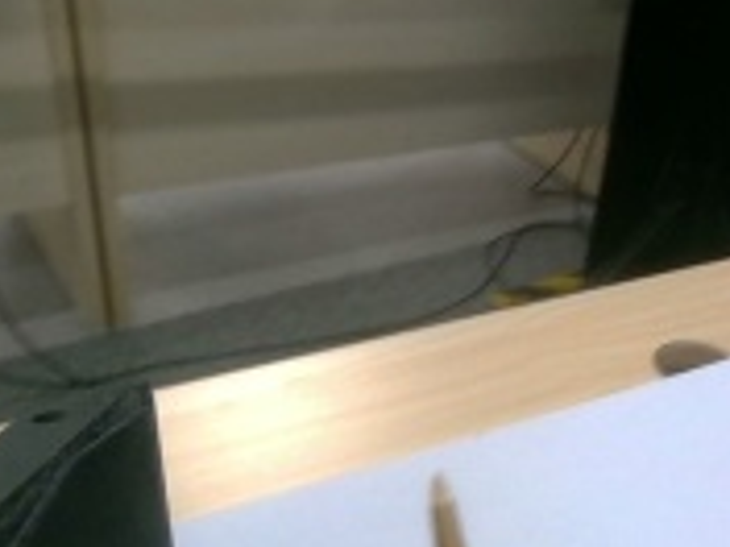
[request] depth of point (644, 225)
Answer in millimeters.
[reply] 1504 millimeters.
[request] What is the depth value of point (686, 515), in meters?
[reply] 0.324 meters.
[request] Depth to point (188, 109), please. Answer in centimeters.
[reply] 144.2 centimeters.
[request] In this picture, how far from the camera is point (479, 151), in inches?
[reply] 77.7 inches.
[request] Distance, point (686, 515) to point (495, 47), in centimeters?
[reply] 145.4 centimeters.
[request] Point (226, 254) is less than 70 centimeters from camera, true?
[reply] No.
